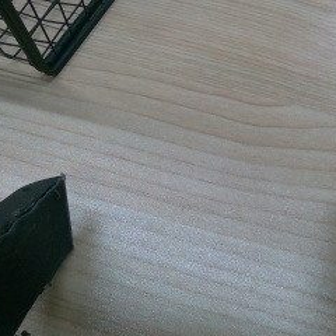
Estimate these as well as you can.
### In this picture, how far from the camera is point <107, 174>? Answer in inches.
4.3 in

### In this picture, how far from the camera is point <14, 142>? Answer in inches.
4.7 in

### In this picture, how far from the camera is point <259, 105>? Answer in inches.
4.7 in

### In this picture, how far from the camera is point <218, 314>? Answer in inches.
3.4 in

